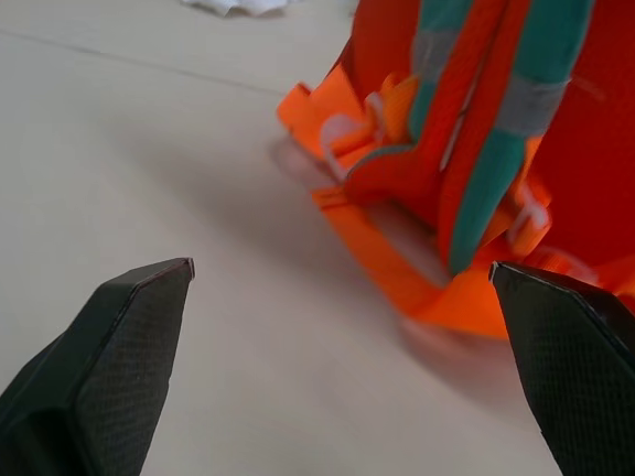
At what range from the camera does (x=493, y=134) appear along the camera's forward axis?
0.485ft

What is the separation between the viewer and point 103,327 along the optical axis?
0.206ft

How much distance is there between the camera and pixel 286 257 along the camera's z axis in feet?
0.678

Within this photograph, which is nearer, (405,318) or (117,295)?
(117,295)

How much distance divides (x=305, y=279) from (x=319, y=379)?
53 millimetres

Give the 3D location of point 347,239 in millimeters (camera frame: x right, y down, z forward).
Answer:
(15, 1, 224)

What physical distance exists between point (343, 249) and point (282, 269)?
0.035 m

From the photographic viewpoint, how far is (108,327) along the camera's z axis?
6.3 cm

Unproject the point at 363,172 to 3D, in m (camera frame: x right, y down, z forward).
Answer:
(0.022, -0.031, 0.211)

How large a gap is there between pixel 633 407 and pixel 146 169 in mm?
237

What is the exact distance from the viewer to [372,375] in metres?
0.162

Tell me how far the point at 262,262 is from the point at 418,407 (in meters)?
0.091

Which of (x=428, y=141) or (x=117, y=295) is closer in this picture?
(x=117, y=295)

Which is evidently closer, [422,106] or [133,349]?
[133,349]

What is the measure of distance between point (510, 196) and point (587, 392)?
10.5cm

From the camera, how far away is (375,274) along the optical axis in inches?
8.11

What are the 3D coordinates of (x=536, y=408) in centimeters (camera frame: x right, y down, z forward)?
(4.1, 3.2, 8.1)

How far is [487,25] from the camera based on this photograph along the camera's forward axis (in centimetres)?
13.8

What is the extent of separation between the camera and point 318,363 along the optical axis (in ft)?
0.530

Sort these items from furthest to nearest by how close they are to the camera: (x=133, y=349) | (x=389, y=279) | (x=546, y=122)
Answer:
(x=389, y=279) → (x=546, y=122) → (x=133, y=349)

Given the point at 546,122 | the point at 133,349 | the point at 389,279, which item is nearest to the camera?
the point at 133,349

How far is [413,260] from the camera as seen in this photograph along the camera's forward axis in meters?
0.215

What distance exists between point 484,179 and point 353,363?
8.3cm
